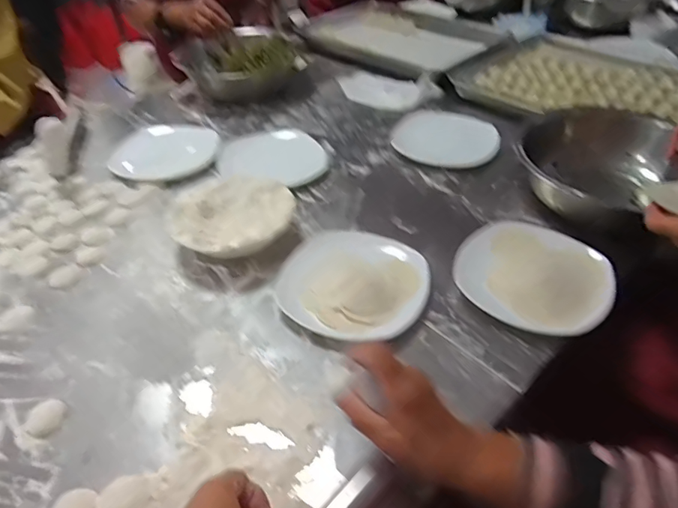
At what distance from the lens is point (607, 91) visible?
1.02 meters

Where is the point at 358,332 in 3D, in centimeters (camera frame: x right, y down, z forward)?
(2.2, 9.1, 55.3)

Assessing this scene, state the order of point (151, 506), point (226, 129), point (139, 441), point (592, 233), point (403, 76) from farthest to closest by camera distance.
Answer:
point (403, 76) > point (226, 129) > point (592, 233) > point (139, 441) > point (151, 506)

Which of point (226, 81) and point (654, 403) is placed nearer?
point (654, 403)

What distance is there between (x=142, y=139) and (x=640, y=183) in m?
0.88

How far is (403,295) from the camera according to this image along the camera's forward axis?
0.59 metres

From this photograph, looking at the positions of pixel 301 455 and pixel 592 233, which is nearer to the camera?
pixel 301 455

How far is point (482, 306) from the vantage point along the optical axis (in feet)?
1.89

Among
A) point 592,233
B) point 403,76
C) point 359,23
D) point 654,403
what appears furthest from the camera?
point 359,23

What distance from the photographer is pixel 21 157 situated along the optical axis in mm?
868

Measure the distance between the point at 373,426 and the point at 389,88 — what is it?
0.83 meters

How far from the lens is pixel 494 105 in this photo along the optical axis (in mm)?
964

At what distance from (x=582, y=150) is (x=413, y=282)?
16.20 inches

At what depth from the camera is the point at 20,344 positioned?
56.1 cm

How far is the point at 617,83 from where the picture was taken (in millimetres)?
1029

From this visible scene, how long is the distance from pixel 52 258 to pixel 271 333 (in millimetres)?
354

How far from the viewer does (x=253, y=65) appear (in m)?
1.01

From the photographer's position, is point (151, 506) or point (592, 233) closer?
point (151, 506)

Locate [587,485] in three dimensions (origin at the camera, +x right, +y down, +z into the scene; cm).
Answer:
(18.6, 17.3, 35.7)

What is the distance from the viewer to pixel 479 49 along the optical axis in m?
1.31

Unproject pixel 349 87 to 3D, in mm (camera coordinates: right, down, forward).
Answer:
(23, -382, 1093)

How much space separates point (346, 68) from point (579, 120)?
1.911 feet

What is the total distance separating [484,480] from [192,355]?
13.21 inches
